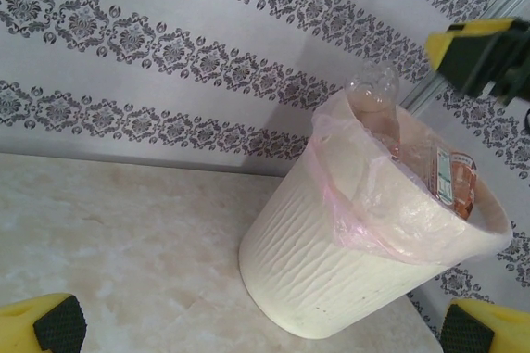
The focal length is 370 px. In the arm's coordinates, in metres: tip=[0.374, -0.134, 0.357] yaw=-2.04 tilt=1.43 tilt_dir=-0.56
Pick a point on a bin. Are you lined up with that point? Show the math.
Bin: at (339, 253)
Where the gripper would land, going straight down: below the picture
Error right in the picture ≈ 0.201 m
Error up in the picture ≈ 0.243 m
Picture right, in the arm's axes = (cos(yaw), sin(yaw)) = (cos(-2.04), sin(-2.04)) = (-0.452, -0.892)
Picture up, in the arm's axes = (-sin(yaw), cos(yaw)) = (0.892, -0.452)
Move = error right × picture right + error up × picture up = 0.201 × (-0.452, -0.892) + 0.243 × (0.892, -0.452) = (0.126, -0.289) m
New position = tip + move = (0.374, -0.134) + (0.126, -0.289) = (0.500, -0.423) m
Length of the move = √(0.126² + (-0.289)²) = 0.315 m
Lined up (within 0.02 m)? 0.315 ≥ 0.02, so no
